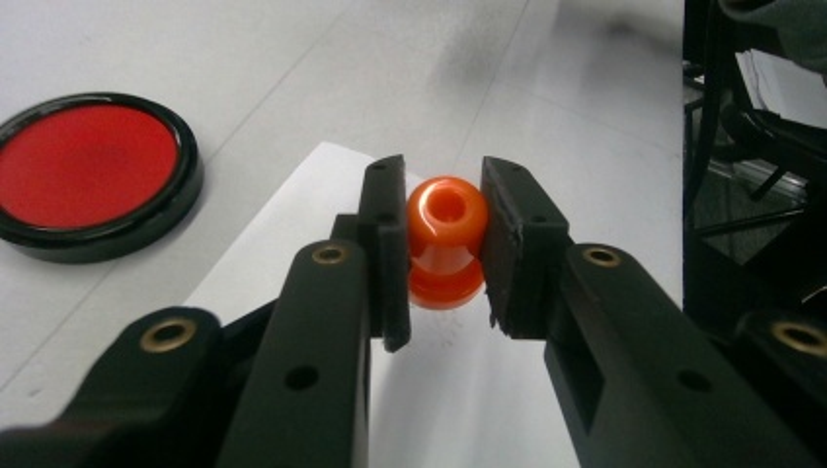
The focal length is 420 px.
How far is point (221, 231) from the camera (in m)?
0.155
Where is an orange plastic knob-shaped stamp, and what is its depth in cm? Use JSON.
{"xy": [445, 201], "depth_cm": 9.7}
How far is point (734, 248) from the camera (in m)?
1.150
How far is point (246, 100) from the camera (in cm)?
19.0
